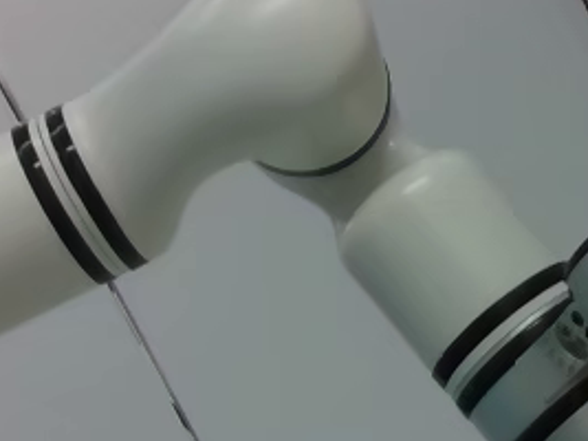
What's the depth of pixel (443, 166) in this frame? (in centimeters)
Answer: 45.0 cm
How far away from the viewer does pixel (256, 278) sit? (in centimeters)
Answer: 90.4 cm
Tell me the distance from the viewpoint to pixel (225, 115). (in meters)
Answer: 0.427 m
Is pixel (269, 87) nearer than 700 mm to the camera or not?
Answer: yep
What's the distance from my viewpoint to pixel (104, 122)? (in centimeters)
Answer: 43.8 cm
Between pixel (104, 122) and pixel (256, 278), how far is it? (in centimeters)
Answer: 47.2 cm
